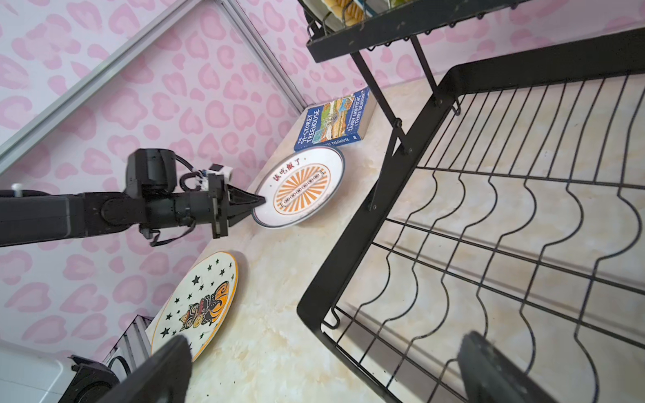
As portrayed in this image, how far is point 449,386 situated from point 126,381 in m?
0.269

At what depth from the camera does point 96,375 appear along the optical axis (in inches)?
14.36

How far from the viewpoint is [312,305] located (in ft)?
1.055

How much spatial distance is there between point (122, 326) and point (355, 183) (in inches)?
25.82

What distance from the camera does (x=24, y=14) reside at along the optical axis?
1.701 ft

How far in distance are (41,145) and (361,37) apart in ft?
2.282

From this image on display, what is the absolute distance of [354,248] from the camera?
1.174 ft

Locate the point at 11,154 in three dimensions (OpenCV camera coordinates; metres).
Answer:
(-0.576, -0.083, 0.504)

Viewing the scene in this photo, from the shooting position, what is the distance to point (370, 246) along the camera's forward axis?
1.306 ft

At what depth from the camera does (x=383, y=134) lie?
1.778ft

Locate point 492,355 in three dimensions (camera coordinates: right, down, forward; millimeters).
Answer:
(47, 40, 78)

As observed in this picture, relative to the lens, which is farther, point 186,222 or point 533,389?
point 186,222

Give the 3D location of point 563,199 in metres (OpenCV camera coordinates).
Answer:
(0.248, -0.002, 0.282)

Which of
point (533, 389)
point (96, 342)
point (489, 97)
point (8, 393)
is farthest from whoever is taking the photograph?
point (96, 342)

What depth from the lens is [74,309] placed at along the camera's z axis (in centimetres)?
61.5

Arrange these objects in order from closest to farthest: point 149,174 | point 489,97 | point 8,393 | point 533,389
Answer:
point 533,389
point 8,393
point 489,97
point 149,174

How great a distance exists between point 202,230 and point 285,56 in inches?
20.98

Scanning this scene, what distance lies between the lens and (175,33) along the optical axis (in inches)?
26.88

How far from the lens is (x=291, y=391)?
341 mm

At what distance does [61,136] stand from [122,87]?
15.6cm

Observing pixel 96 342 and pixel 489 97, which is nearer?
pixel 489 97

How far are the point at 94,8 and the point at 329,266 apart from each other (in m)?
0.727
